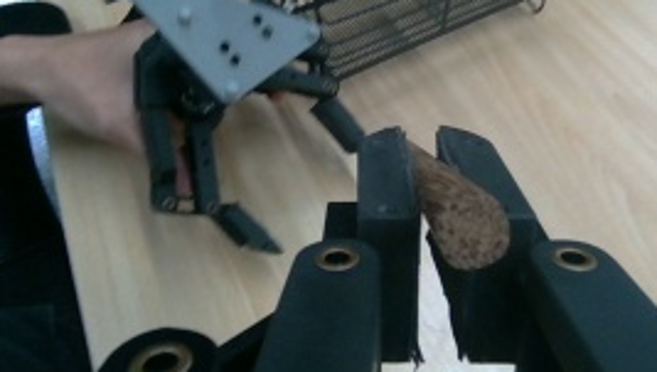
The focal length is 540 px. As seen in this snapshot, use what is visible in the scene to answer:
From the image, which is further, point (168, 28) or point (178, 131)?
point (178, 131)

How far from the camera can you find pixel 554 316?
64 millimetres

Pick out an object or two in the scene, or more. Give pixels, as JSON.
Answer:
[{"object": "wooden utensil", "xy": [456, 208]}]

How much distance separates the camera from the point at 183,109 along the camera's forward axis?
286 mm

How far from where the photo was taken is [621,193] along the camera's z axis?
338 millimetres

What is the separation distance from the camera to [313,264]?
0.239 ft

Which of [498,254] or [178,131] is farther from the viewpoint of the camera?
[178,131]

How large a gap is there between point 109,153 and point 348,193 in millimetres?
171

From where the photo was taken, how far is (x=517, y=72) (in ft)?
1.31

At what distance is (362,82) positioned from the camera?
15.98 inches

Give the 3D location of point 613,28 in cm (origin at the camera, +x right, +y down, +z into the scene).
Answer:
(23.9, -13.2, 42.0)

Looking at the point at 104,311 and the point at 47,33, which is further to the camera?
the point at 47,33

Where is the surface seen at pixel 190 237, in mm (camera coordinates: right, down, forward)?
(-85, 32, 346)

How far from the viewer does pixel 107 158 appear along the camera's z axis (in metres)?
0.38

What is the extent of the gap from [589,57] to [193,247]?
328 mm

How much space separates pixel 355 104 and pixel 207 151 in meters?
0.14

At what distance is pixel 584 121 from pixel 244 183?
0.24 meters

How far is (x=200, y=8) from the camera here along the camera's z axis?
226mm
